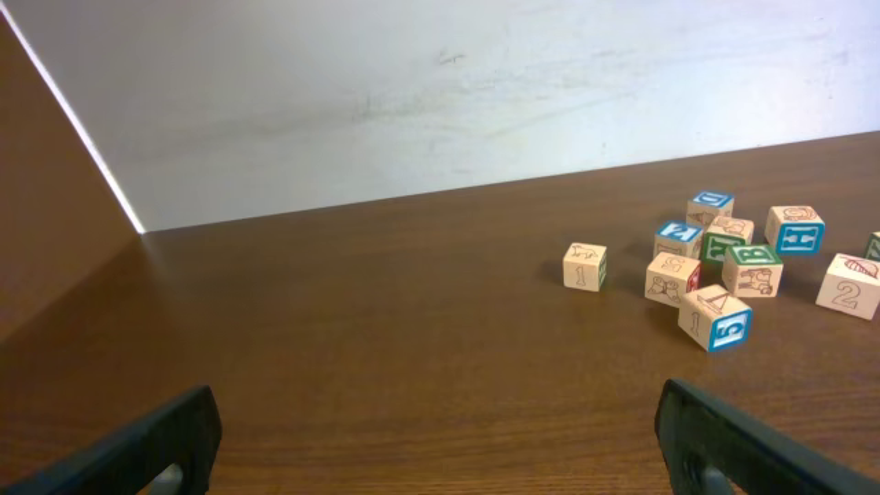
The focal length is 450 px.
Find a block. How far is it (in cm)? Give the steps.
Position in the image: (850, 283)
Endpoints: (844, 312), (860, 258)
Apparent size = √((860 - 844)² + (312 - 258)²) = 56 px
Physical size ≈ 4.0 cm
Depth = focal length × physical size / apparent size = 450 × 4.0 / 56 = 32.1 cm
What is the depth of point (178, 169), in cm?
64.7
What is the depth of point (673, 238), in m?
0.380
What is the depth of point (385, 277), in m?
0.467
